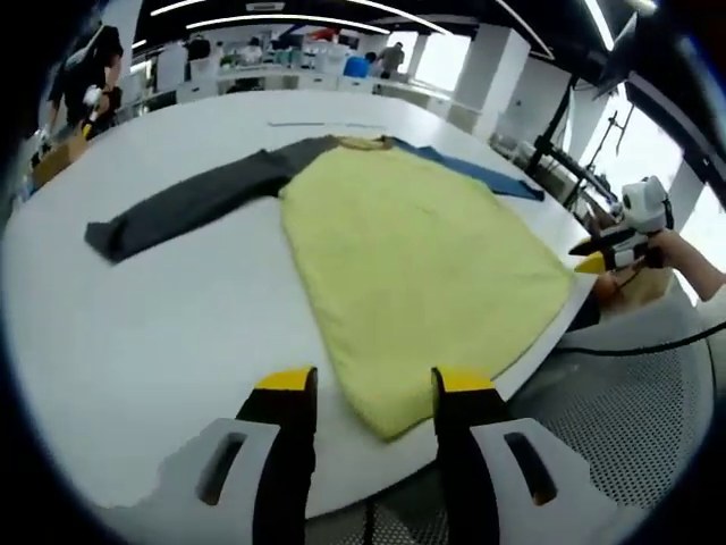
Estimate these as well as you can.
The distance from the camera to the spot at pixel (423, 245) is 24.1 centimetres.
The distance between the lens and the spot at pixel (171, 193) is 21.2 centimetres.
Looking through the camera, the spot at pixel (192, 313) is about 13.6 centimetres away.
